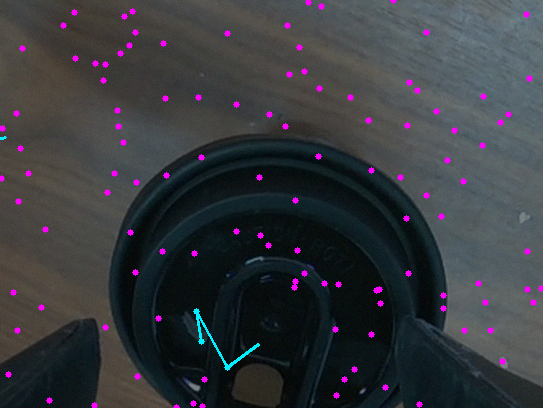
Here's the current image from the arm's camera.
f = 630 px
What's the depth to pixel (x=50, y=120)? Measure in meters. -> Approximately 0.258 m.
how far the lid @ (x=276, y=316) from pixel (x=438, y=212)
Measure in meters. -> Approximately 0.120 m.
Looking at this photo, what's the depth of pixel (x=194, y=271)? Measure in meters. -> Approximately 0.153 m.
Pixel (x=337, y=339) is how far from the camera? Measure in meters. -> Approximately 0.154 m.
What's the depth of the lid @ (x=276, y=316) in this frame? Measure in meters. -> Approximately 0.155 m.
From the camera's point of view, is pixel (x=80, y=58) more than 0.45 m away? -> Nope.
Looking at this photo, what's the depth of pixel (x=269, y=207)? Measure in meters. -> Approximately 0.145 m.
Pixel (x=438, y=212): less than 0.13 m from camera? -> Nope.
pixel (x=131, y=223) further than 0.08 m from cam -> Yep.
